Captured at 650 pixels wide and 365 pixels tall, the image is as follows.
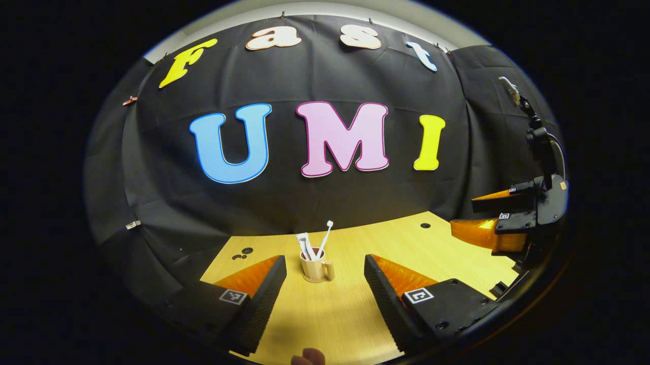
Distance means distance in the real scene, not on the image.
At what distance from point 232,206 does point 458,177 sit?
1193 mm

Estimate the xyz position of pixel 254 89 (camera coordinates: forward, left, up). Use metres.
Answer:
(0.463, 0.258, 0.398)

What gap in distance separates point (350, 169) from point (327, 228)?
336 mm

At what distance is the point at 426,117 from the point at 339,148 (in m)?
0.46

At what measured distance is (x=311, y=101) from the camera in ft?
1.67

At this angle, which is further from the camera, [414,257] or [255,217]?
[255,217]

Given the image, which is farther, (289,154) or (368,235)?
(368,235)

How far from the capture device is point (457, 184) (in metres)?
0.74

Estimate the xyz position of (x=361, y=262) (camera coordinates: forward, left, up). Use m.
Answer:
(0.515, -0.135, -0.319)

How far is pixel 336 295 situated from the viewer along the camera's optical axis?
1.200ft

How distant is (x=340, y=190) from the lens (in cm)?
65.5

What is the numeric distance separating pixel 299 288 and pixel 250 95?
0.77m

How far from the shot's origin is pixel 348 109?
0.54 meters

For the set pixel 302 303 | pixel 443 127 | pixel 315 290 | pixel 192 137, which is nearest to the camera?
pixel 302 303

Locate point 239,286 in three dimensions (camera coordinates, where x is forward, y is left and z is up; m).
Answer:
(0.079, 0.058, -0.080)

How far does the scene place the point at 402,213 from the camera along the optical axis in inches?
30.00

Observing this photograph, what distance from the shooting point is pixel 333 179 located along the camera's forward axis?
63.1 cm

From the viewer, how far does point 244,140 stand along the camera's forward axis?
1.666ft

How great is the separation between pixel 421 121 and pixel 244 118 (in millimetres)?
733

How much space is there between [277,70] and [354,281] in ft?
2.92

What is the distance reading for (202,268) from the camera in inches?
20.53

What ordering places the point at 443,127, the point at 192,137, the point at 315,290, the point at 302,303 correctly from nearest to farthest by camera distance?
the point at 302,303 → the point at 315,290 → the point at 192,137 → the point at 443,127

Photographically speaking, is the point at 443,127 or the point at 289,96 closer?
the point at 289,96
